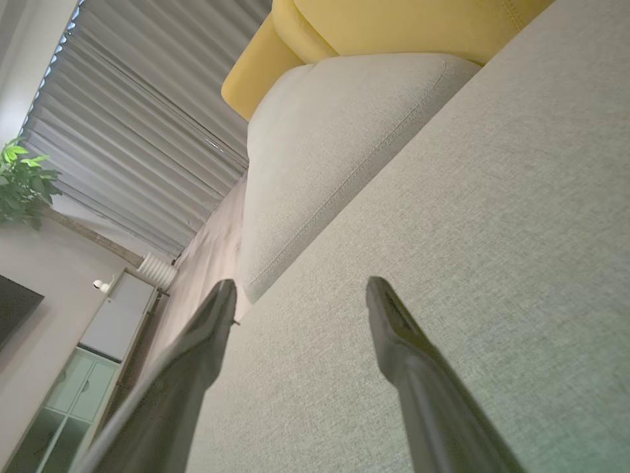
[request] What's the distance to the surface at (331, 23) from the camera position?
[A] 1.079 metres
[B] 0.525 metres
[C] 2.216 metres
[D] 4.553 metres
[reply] [A]
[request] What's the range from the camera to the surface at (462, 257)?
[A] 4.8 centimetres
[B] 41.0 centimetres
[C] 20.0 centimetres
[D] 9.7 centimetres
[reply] [C]
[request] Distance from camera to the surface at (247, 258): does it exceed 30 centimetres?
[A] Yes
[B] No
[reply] [A]
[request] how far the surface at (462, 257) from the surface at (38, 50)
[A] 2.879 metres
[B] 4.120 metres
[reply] [B]
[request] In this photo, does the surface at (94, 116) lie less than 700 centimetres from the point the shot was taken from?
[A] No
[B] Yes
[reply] [B]
